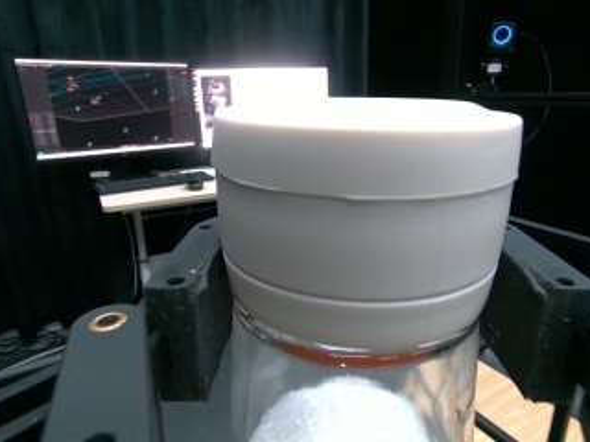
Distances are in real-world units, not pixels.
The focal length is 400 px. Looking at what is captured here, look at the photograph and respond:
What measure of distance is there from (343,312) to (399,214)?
1.9cm

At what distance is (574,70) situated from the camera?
1.124 metres

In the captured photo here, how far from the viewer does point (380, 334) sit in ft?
0.219

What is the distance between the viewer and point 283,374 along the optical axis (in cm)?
7.6

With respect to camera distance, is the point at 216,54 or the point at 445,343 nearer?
the point at 445,343

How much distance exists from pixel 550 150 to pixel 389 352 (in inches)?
53.74

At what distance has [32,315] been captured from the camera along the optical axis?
2.061 metres

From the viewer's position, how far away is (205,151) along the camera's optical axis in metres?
2.212

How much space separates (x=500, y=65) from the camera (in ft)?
4.163

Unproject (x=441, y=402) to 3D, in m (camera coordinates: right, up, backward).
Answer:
(0.028, -0.035, -0.076)

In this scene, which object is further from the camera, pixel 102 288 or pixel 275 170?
pixel 102 288

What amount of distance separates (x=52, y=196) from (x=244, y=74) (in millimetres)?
1136

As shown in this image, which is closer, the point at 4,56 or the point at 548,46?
the point at 548,46

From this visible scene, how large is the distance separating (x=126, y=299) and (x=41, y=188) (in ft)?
2.288

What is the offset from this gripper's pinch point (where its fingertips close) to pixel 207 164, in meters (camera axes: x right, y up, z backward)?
(-0.501, 0.322, -2.146)

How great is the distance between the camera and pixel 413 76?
56.36 inches

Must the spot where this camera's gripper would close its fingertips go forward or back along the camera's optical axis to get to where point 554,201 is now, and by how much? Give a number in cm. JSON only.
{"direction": "forward", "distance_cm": 106.9}

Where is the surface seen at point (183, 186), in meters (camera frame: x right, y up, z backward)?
(-0.490, 0.150, -1.784)

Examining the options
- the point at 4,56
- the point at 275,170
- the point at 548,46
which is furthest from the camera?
the point at 4,56

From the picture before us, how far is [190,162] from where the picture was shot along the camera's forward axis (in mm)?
2220

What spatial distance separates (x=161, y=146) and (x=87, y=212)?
0.520m

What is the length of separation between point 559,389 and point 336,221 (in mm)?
54

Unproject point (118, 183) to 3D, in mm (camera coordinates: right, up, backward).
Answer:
(-796, 171, -1840)

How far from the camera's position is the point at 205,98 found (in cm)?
209.4

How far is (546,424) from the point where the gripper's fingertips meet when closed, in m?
0.530

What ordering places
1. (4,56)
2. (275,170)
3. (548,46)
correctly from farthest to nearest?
(4,56)
(548,46)
(275,170)

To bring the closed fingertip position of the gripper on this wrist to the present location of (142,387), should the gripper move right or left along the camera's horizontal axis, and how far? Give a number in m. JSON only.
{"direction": "left", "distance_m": 0.034}
